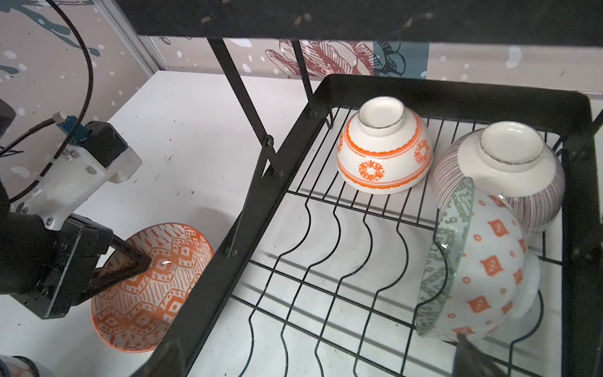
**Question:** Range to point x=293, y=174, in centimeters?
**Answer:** 33.8 centimeters

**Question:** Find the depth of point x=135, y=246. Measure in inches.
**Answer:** 12.1 inches

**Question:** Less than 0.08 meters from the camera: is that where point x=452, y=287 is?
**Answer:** No

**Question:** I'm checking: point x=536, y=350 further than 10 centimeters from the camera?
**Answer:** Yes

